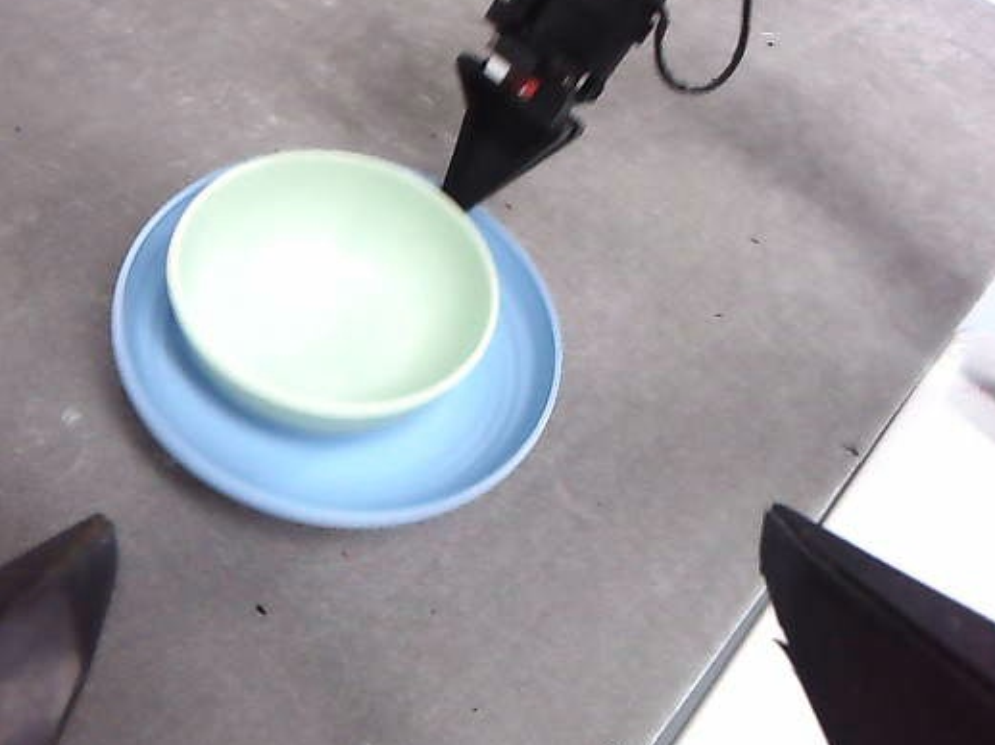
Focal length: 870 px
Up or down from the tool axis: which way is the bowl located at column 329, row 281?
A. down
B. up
A
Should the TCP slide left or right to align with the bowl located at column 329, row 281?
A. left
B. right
A
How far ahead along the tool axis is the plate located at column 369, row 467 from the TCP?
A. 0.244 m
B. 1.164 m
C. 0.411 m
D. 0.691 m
A
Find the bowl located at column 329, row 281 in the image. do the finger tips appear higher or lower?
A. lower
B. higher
A
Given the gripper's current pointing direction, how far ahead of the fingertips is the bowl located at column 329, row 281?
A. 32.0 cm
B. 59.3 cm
A
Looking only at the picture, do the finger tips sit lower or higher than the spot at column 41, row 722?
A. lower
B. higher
B
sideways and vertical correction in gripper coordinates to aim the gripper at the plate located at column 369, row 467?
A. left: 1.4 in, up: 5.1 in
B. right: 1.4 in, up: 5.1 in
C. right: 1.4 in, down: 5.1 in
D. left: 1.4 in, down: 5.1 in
D
